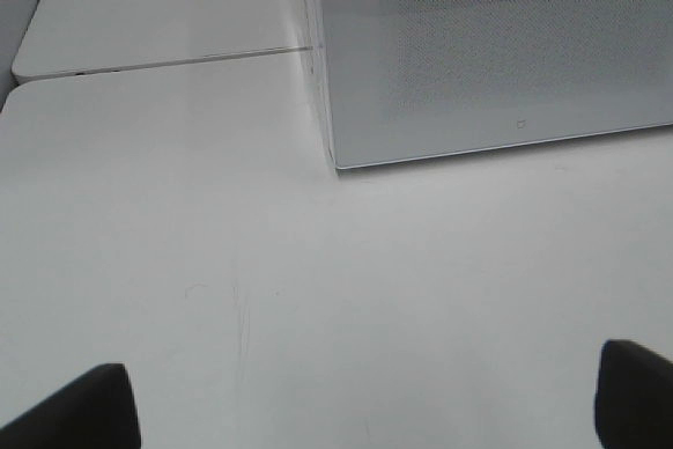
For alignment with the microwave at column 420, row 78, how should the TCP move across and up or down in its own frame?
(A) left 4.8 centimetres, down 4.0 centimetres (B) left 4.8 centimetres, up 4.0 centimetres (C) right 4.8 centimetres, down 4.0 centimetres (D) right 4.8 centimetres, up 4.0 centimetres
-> (D)
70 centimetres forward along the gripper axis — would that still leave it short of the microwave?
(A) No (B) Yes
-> (A)
